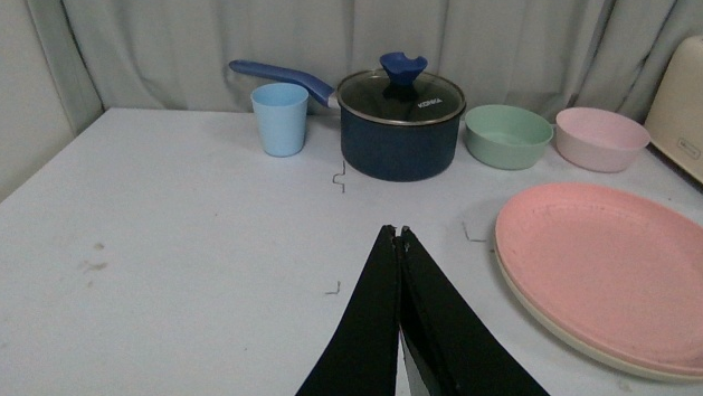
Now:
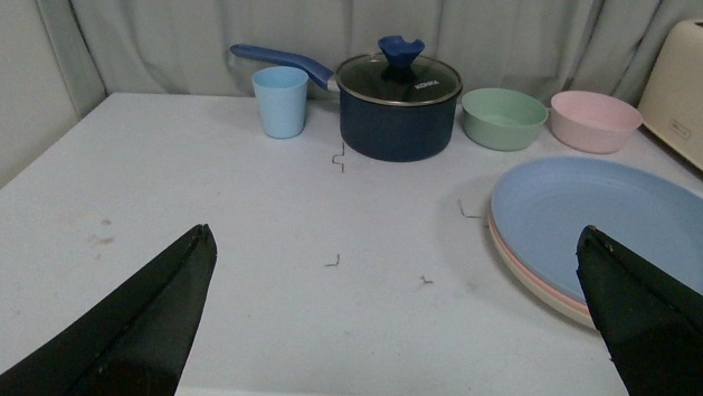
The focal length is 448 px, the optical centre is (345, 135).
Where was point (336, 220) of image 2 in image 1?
[337, 245]
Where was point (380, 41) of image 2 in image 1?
[382, 58]
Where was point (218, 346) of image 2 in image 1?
[213, 382]
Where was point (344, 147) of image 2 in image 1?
[345, 165]
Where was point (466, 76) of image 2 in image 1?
[469, 92]
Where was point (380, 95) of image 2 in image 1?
[381, 114]
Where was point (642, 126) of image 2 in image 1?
[649, 145]
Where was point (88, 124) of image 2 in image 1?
[84, 141]
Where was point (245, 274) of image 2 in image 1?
[242, 303]
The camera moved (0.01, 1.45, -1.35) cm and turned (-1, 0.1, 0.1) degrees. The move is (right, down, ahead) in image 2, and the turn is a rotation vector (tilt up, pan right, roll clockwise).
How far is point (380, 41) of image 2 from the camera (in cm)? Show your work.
In image 1: (382, 58)
Lens distortion: small
With the camera's turn undone = (382, 58) rotated by (1, -0.1, -0.1) degrees = (381, 50)
Shift in y = 50 - 41 = 9 px, too small to triangulate
Depth by eye ≈ 59.6 cm
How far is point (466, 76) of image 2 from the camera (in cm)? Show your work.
In image 1: (469, 92)
Lens distortion: small
With the camera's turn undone = (469, 92) rotated by (1, -0.1, -0.1) degrees = (468, 84)
Shift in y = 84 - 76 = 8 px, too small to triangulate
Depth by eye ≈ 68.7 cm
